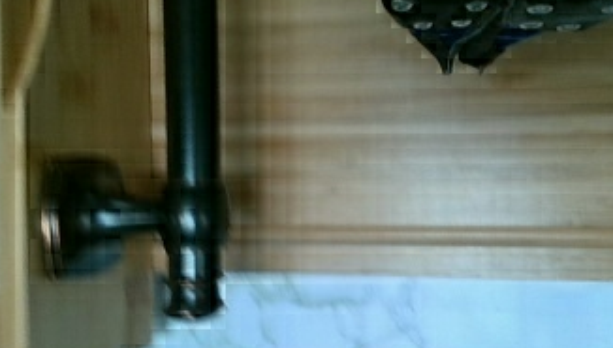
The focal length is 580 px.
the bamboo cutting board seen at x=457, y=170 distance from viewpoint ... 27.2 cm
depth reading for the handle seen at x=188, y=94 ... 23.6 cm
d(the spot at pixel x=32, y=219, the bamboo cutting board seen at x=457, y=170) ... 18.0 cm
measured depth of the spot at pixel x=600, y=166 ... 25.5 cm
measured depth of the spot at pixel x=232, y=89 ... 30.0 cm
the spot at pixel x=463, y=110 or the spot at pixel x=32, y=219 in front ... the spot at pixel x=32, y=219
